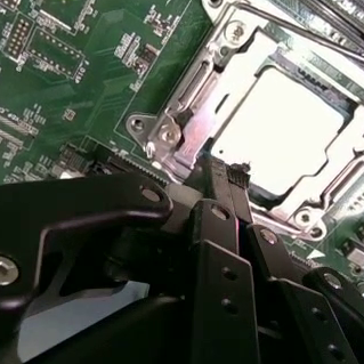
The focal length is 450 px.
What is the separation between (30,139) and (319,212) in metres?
0.128

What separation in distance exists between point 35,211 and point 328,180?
13.5 cm

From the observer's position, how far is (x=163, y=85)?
0.179m

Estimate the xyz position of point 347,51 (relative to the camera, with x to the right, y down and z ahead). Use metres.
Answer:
(0.062, -0.048, 0.170)

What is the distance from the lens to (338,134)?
179 millimetres

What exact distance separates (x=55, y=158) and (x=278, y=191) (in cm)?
9.6

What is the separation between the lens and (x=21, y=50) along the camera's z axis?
0.175 m

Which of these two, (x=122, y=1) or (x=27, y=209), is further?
(x=122, y=1)

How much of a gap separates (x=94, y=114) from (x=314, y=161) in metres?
0.091

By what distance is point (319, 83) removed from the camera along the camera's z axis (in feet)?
0.570

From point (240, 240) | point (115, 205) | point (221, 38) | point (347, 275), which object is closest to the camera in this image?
point (115, 205)

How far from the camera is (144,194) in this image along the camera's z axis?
11.1 centimetres

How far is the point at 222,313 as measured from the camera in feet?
0.261

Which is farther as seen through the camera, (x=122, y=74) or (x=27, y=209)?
(x=122, y=74)

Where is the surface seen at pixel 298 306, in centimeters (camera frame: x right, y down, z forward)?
(2.4, 2.6, 9.2)

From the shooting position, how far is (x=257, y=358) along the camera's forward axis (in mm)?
72

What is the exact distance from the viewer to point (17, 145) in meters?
0.192
